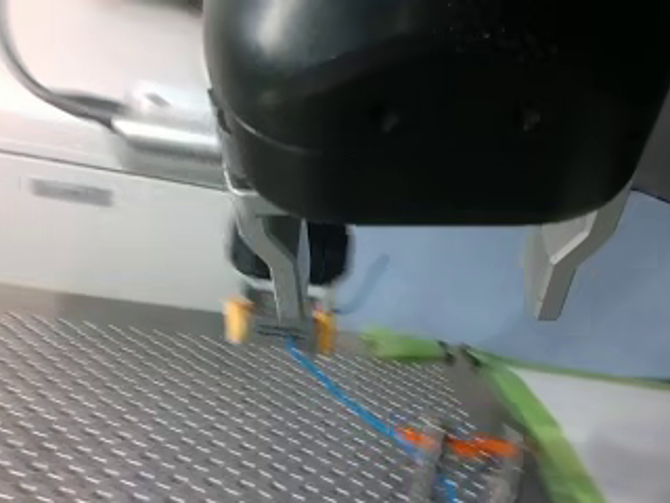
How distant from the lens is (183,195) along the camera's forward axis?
1071 mm

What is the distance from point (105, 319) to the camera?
58.3cm

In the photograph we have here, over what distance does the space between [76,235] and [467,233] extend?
0.631 metres

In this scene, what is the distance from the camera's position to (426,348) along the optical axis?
25.58 inches

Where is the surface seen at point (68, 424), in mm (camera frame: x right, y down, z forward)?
(-173, 113, 423)

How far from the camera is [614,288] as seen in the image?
2.791 feet

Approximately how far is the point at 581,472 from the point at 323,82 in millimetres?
482

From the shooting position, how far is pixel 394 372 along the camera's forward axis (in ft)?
1.935

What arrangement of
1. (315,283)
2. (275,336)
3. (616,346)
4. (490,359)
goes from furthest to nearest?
1. (616,346)
2. (490,359)
3. (275,336)
4. (315,283)

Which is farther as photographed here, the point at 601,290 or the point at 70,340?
the point at 601,290

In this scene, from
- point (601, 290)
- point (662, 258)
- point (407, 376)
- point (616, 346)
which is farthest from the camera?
point (662, 258)

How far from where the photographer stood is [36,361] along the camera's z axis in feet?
1.614

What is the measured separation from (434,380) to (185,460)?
26.0 centimetres

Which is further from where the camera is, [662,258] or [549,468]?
[662,258]

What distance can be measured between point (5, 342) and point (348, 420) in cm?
27.3

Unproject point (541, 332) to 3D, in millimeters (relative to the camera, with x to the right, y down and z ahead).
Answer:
(250, 98, 756)

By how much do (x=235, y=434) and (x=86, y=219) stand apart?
2.364 feet

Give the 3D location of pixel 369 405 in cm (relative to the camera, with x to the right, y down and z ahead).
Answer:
(2.8, 12.7, 51.9)

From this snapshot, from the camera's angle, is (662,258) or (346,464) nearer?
(346,464)

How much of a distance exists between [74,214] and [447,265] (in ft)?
2.022

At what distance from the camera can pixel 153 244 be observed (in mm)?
1081

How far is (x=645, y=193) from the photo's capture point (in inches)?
44.09

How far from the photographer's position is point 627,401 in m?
0.637
